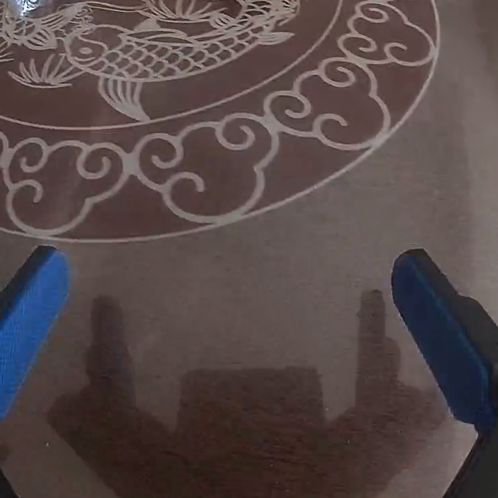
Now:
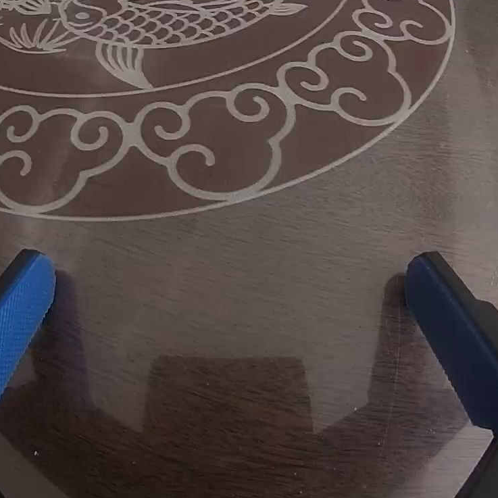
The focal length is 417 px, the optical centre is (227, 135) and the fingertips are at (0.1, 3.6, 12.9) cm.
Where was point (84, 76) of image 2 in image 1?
[88, 110]
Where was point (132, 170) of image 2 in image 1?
[132, 196]
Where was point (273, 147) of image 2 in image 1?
[257, 173]
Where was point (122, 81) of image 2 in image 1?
[122, 114]
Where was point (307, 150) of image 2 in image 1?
[289, 174]
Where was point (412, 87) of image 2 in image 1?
[392, 110]
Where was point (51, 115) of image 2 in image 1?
[59, 146]
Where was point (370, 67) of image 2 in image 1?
[352, 92]
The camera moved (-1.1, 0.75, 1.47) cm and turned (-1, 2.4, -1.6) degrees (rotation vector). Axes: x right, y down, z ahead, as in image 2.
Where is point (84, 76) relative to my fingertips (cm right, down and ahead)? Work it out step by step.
Match in image 1: (88, 110)
Lens distortion: small
With the camera's turn undone = (88, 110) rotated by (1, -2.4, 1.6) degrees = (69, 98)
Shift in y = 98 - 76 = 22 px
Pixels from centre = 98 - 135 = -37 px
Depth = (focal length · move down - pixels from centre · move ahead) / shift = (417 · 0.75 - (-37) · 1.47) / 22 = (312.75 - (-54.39)) / 22 = 367.14 / 22 = 16.7 cm
Right of the camera ≈ -6.0 cm
Down from the camera ≈ -2.5 cm
From the fingertips = (right, down, depth) - fingertips = (-6.0, -2.5, 16.7) - (0.1, 3.6, 12.9) = (-6.1, -6.1, 3.8) cm
Between the fingers? no
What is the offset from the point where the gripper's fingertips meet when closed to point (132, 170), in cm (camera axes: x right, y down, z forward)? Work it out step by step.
Match in image 1: (132, 196)
Lens distortion: small
With the camera's turn undone = (132, 196) rotated by (1, -2.4, 1.6) degrees = (112, 186)
Shift in x = 112 - 132 = -20 px
Pixels from centre = 112 - 227 = -115 px
Depth = (focal length · move right - pixels from centre · move ahead) / shift = (417 · (-1.1) - (-115) · 1.47) / (-20) = (-458.7 - (-169.05)) / (-20) = -289.65 / (-20) = 14.5 cm
Right of the camera = (x - centre x) · depth / focal length = (132 - 227) · 14.5 / 417 = -3.3 cm
Down from the camera = (y - centre y) · depth / focal length = (170 - 135) · 14.5 / 417 = 1.2 cm
From the fingertips = (right, down, depth) - fingertips = (-3.3, 1.2, 14.5) - (0.1, 3.6, 12.9) = (-3.4, -2.4, 1.6) cm
Between the fingers? no
